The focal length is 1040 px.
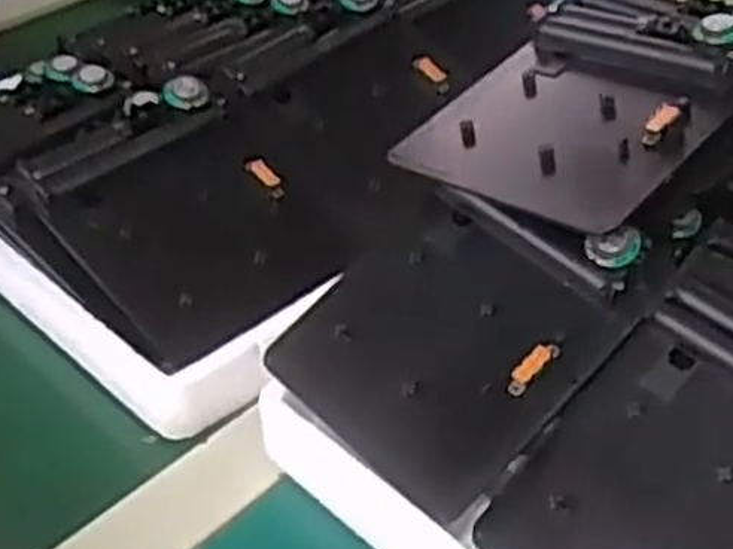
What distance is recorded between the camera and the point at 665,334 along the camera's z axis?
37.6 centimetres

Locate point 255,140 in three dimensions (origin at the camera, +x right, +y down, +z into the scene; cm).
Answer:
(-5.3, -6.5, 52.2)

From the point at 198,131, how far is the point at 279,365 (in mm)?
150

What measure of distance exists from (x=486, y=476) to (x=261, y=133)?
0.229 meters

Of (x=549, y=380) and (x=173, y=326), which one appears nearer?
(x=549, y=380)

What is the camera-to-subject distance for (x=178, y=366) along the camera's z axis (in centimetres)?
44.5

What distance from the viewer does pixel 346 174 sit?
516 mm

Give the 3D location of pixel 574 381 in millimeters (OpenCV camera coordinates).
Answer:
(77, 40, 376)

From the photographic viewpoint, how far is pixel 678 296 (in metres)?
0.371

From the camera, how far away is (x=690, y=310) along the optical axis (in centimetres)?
36.7

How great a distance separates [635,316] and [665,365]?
0.076 ft

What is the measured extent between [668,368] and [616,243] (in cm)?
5.0

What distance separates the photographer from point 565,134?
0.420 meters

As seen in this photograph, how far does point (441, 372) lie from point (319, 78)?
0.702 ft

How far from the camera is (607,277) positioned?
38.0 centimetres

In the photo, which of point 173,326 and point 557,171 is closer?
point 557,171

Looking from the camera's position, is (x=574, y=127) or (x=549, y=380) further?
(x=574, y=127)

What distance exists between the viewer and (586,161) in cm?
40.6

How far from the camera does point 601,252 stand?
0.381 m

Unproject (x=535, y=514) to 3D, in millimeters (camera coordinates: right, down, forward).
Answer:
(61, 86, 364)

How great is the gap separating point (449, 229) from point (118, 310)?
148 millimetres
